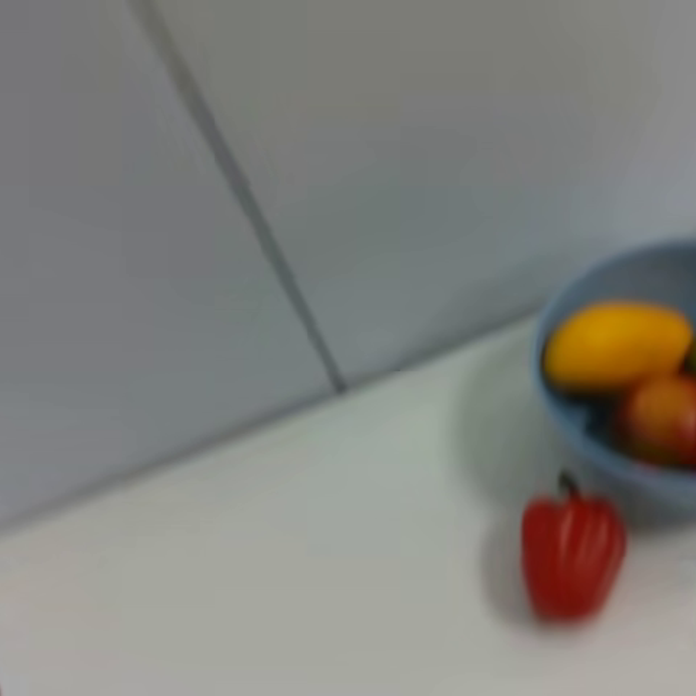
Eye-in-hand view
the mango at x=611, y=347 lateral displacement from the jaws: 119 mm to the right.
the mango at x=611, y=347 along-axis offset from the fingertips: 378 mm.
